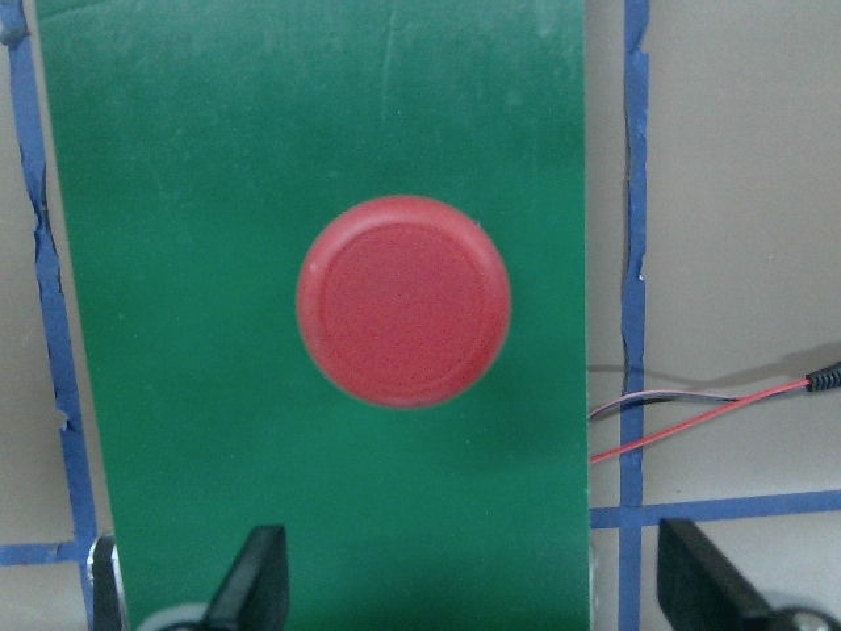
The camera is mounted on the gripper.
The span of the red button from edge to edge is 5.8 cm.
